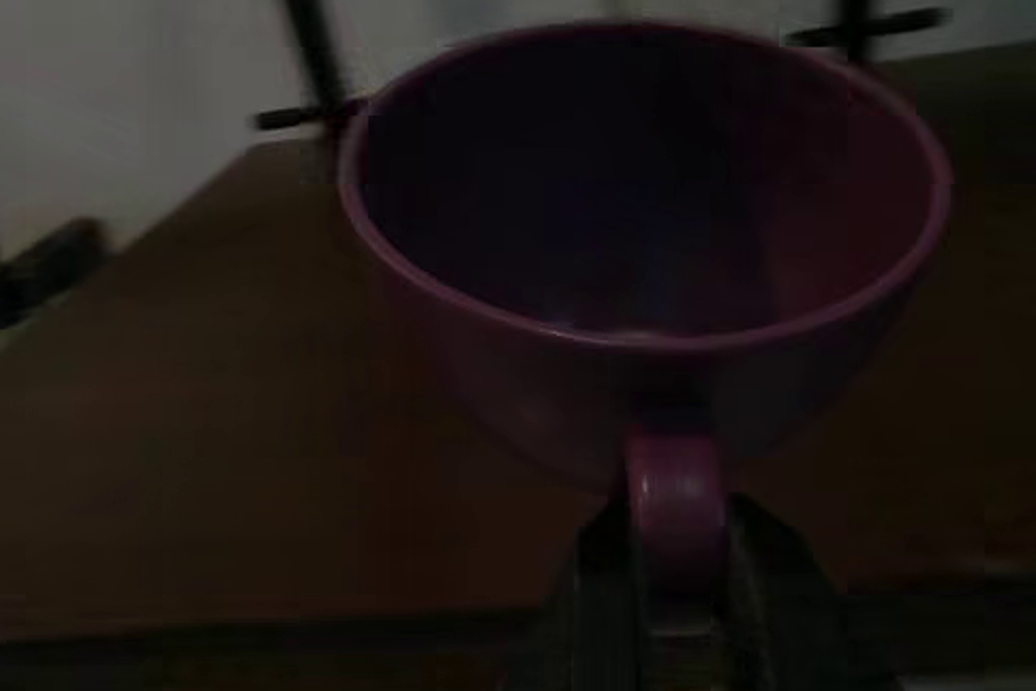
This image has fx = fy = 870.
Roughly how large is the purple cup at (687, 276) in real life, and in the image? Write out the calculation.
Real size ~ 7.7 cm
Endpoints: (401, 79), (843, 384)
Apparent size = sqrt((843 - 401)**2 + (384 - 79)**2) = 537 px
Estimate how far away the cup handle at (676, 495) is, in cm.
9.7
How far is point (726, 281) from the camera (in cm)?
16.3
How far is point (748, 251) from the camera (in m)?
0.158
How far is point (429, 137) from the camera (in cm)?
13.2
